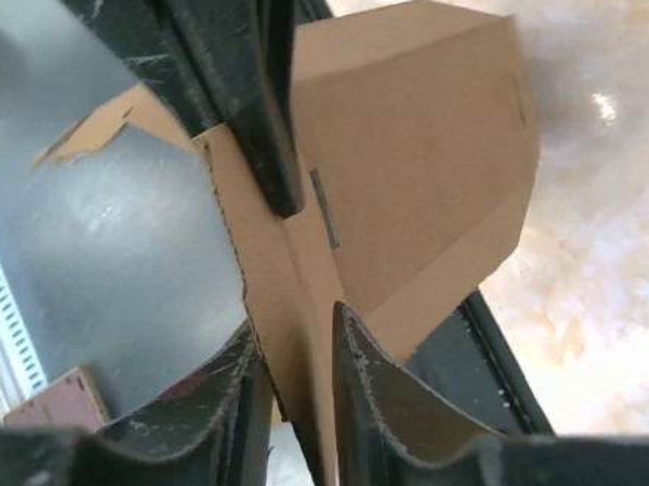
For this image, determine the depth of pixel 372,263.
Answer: 8.1 in
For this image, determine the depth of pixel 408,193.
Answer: 8.7 in
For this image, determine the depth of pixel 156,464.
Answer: 1.6 in
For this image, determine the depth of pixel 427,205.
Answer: 9.2 in
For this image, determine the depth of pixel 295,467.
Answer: 20.0 in
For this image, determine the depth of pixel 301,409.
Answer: 5.3 in
